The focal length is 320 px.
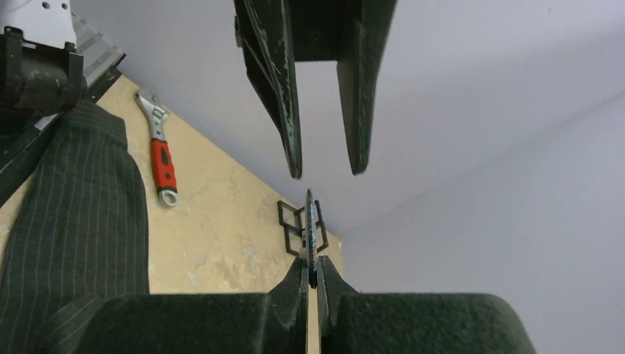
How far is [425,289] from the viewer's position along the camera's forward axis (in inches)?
29.25

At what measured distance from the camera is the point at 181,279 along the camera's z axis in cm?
49.0

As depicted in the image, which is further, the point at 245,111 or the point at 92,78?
the point at 245,111

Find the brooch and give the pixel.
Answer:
(311,228)

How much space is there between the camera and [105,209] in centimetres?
44.6

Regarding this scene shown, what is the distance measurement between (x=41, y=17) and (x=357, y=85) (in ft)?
1.203

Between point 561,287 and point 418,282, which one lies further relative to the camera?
point 418,282

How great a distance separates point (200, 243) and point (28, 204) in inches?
9.53

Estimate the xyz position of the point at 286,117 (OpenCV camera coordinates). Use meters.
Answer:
(-0.014, -0.028, 0.139)

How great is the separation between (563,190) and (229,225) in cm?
70.9

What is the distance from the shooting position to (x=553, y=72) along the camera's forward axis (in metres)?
0.679

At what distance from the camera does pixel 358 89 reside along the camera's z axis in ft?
0.453

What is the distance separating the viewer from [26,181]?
38.9 centimetres

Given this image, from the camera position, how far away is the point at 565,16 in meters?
0.602

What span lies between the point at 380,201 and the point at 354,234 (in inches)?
5.47

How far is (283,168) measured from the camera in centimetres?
82.0

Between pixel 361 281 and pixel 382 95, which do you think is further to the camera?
pixel 361 281

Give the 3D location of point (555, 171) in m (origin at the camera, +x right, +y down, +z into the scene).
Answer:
(0.536, -0.022, 0.714)
